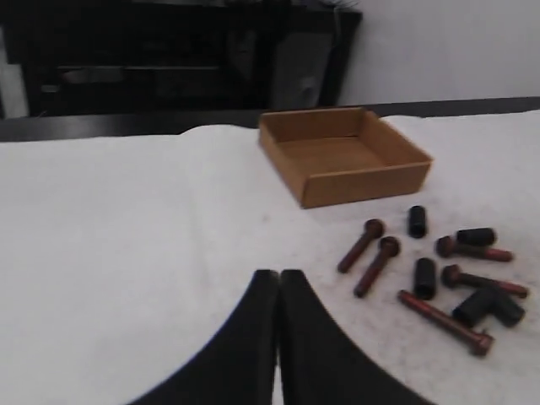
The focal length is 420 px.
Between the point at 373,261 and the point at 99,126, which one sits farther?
the point at 99,126

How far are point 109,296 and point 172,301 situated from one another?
4.5cm

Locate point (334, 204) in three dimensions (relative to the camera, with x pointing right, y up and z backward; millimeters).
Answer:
(65, -21, -427)

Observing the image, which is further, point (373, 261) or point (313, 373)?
point (373, 261)

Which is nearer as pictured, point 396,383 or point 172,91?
point 396,383

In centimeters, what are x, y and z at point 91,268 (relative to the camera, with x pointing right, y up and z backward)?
(-13.8, -6.5, -32.2)

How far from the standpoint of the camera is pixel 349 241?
38.1cm

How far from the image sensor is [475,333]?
29.9 cm

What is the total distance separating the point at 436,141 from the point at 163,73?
1501 mm

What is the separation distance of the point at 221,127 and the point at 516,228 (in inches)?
14.07

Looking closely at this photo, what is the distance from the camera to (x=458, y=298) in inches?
13.25

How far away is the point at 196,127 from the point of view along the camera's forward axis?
0.543m

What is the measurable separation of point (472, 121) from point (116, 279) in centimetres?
57.7

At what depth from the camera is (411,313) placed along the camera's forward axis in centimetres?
31.8

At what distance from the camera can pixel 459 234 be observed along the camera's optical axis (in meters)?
0.392

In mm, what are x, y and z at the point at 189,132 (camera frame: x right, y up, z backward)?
(-103, 65, -529)

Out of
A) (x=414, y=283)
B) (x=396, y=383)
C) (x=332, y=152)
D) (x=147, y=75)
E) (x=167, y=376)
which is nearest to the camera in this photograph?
(x=396, y=383)

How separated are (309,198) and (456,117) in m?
0.377

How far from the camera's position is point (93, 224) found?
1.198ft

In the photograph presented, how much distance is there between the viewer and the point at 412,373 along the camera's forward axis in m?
0.276

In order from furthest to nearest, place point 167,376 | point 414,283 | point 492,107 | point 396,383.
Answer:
point 492,107, point 414,283, point 167,376, point 396,383

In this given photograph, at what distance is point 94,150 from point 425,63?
98.9cm

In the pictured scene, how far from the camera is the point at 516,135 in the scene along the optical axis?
0.628 m
